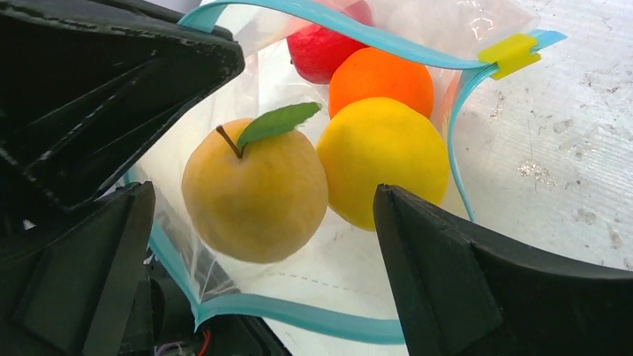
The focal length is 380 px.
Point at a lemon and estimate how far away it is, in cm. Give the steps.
Location: (381, 146)
Edges: (327, 180), (440, 135)
Apparent size = √((440 − 327)² + (180 − 135)²) = 122 px
Real size ≈ 6.3 cm
Depth = focal length × real size / apparent size = 380 × 6.3 / 122 = 19.6 cm
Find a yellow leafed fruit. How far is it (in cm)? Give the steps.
Location: (253, 196)
Edges: (184, 197), (327, 196)
Apparent size = √((327 − 184)² + (197 − 196)²) = 143 px
Real size ≈ 7.5 cm
Depth = focal length × real size / apparent size = 380 × 7.5 / 143 = 19.9 cm
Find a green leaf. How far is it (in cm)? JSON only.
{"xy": [282, 119], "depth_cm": 19.0}
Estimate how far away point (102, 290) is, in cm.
10.5
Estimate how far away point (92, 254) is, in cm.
9.9
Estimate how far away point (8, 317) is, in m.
0.067
